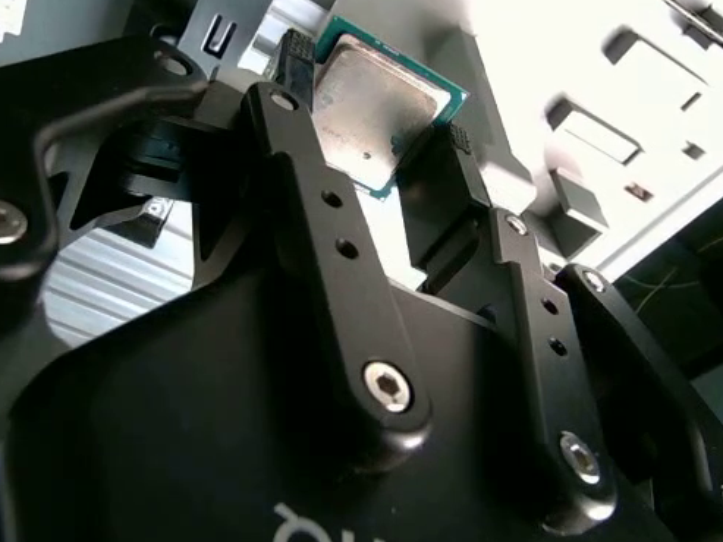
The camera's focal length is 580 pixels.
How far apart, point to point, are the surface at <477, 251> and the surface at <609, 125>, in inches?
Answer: About 10 in
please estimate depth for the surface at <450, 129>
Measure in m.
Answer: About 0.15 m
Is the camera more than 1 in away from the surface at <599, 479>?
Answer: Yes
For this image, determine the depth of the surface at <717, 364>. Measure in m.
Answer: About 1.76 m
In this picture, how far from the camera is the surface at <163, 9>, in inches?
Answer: About 6 in
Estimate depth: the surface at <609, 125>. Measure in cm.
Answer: About 35 cm
